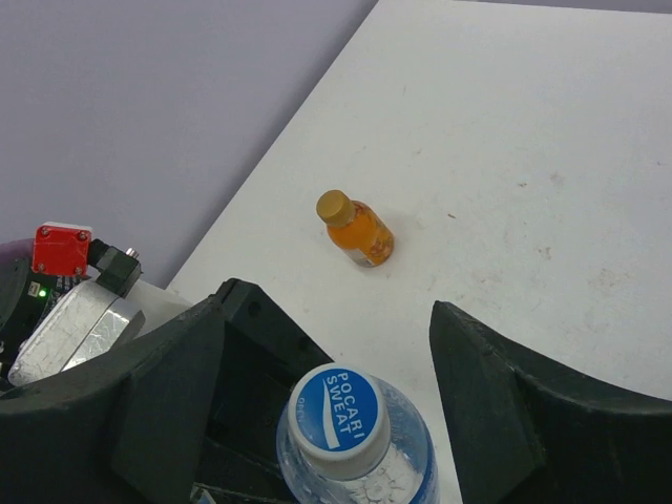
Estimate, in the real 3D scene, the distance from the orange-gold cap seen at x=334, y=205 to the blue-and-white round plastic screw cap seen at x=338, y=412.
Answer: 40 centimeters
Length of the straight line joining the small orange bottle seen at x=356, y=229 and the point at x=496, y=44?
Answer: 38 centimeters
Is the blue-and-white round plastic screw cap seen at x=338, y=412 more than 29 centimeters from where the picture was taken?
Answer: no
